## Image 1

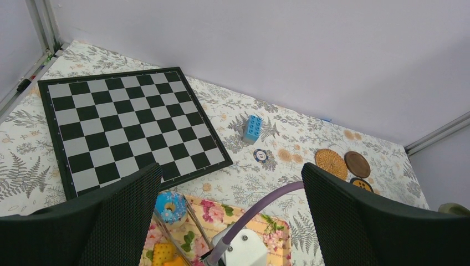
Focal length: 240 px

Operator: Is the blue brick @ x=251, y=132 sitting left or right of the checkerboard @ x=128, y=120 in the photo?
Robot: Right
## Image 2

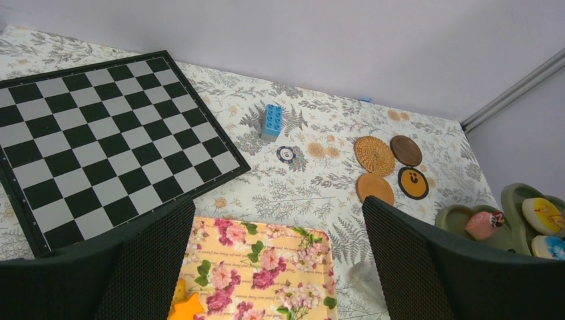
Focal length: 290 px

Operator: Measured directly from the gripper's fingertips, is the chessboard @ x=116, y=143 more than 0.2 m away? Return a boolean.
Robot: True
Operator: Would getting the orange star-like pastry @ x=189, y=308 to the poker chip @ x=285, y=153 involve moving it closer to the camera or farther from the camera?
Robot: Farther
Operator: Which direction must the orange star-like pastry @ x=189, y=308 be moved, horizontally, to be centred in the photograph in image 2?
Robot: Right
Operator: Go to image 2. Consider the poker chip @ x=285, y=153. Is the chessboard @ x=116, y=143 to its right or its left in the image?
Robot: Left
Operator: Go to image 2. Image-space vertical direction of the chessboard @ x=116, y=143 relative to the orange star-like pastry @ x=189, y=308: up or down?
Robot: Up
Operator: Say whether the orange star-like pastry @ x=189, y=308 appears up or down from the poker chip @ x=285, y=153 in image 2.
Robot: Down
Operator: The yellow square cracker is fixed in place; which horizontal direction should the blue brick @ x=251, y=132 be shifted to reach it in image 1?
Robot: Left
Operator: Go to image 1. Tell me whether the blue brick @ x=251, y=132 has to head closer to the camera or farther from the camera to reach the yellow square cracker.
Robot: Closer
